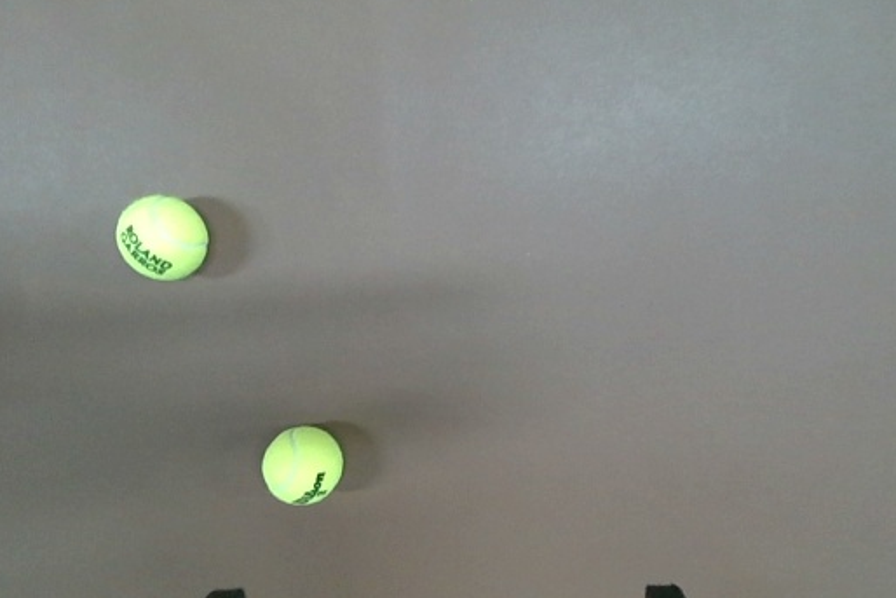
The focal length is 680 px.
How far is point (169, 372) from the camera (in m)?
0.610
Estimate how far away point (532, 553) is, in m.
0.646
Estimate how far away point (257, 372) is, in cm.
60.8
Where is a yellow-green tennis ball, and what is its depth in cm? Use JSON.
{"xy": [161, 232], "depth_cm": 52.2}
